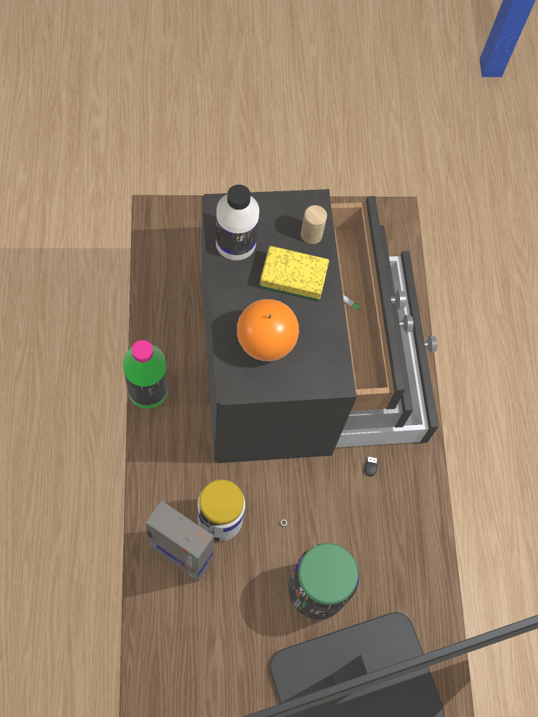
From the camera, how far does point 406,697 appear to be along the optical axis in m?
1.357

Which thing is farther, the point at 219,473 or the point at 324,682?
the point at 219,473

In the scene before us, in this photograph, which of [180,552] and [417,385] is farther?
[417,385]

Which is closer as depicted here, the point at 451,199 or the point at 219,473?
the point at 219,473

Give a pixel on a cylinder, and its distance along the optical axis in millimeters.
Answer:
(313, 224), 1296 millimeters

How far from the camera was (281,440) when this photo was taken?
1.406 meters

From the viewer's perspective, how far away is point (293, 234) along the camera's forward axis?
1.350m

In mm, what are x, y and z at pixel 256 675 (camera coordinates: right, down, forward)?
(-18, 454, 1365)

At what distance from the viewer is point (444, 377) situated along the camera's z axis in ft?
7.539

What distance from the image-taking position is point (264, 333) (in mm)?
1209

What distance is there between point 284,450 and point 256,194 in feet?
1.273

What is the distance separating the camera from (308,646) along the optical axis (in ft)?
4.512

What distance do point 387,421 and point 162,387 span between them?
346mm

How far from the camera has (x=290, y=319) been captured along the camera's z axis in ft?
4.014

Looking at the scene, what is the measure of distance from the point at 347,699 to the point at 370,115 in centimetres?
169.0

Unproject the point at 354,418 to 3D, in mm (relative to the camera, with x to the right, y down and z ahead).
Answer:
(124, 86, 1375)

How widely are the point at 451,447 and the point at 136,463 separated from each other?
3.230 ft

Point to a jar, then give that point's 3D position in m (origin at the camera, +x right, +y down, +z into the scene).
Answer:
[221, 509], at (-0.066, 0.212, 1.337)

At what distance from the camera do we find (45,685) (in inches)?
77.45
